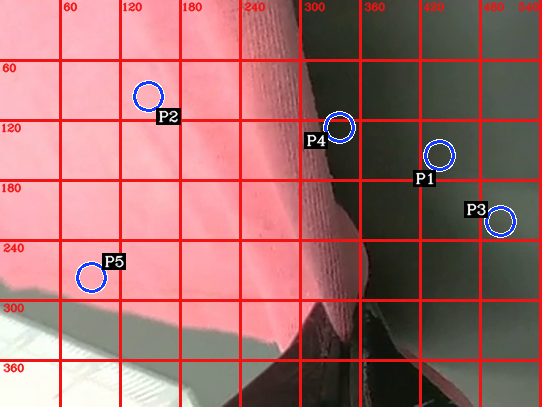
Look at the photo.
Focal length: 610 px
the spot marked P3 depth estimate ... 6 inches
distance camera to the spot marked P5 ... 13 inches
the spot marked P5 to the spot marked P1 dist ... 9 inches
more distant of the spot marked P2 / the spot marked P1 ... the spot marked P2
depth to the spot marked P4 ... 7 inches
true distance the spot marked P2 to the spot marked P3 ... 5 inches
